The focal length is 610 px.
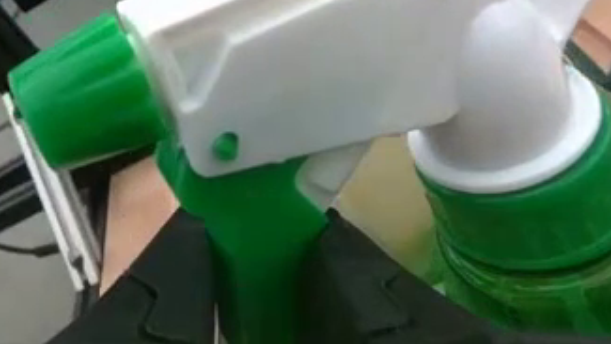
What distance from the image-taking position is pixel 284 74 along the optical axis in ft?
0.269

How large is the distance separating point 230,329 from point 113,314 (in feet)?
0.117

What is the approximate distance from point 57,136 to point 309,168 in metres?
0.036

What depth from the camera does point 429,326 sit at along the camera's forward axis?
0.221 feet

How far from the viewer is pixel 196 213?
0.289ft

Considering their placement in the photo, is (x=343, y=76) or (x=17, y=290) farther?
(x=17, y=290)

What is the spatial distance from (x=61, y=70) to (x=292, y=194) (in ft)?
0.122

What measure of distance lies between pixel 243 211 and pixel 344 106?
0.068 feet

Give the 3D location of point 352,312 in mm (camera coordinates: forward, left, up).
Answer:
(70, -5, -15)

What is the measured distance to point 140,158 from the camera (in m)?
0.480

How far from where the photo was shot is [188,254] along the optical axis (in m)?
0.079

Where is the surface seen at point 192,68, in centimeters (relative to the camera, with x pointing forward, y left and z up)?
(7.7, 1.5, 1.3)

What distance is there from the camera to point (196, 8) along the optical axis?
75mm

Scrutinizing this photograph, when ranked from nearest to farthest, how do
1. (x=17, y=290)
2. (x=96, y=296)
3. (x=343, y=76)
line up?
(x=343, y=76)
(x=96, y=296)
(x=17, y=290)

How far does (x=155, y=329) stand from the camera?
61 millimetres

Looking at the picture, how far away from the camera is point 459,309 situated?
0.073m

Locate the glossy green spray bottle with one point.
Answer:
(491, 173)

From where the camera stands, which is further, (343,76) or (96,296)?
(96,296)
